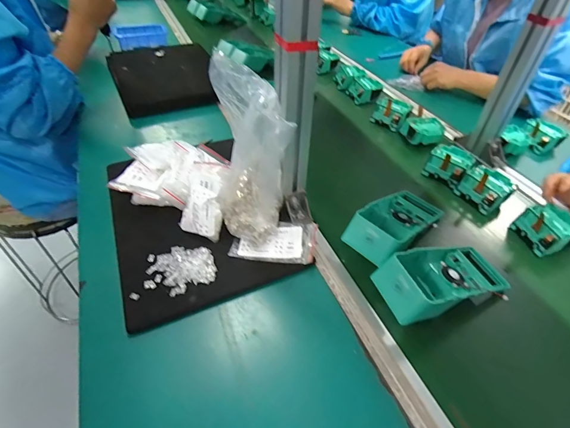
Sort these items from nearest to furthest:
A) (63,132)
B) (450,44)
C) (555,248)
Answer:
(555,248), (63,132), (450,44)

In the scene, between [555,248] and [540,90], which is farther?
[540,90]

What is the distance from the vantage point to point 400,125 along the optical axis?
75.7cm

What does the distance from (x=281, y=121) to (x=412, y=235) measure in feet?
0.842

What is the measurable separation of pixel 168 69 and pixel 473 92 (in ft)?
2.947

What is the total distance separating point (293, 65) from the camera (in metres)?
0.397

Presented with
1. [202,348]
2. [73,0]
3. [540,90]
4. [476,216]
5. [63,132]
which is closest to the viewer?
[202,348]

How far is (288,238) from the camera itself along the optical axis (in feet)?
1.647

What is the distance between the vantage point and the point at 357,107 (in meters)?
0.855

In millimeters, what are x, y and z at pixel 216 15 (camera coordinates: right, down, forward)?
(-261, -769, 1320)

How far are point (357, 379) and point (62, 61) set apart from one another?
856 millimetres

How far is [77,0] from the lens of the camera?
2.286 feet

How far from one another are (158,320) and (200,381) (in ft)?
0.301

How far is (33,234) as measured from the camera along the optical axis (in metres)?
0.979

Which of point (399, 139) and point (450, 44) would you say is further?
point (450, 44)

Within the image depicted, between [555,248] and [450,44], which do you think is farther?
[450,44]

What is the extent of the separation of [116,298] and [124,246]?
0.137 meters

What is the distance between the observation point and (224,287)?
44.8cm

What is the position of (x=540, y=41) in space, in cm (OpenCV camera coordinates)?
(42.5, -28.6, 53.3)

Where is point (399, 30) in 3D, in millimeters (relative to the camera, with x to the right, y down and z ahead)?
(442, -707, 1269)

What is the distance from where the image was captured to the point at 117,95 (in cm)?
92.2

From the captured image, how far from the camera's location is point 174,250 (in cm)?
48.2

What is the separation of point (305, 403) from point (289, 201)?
0.286 m
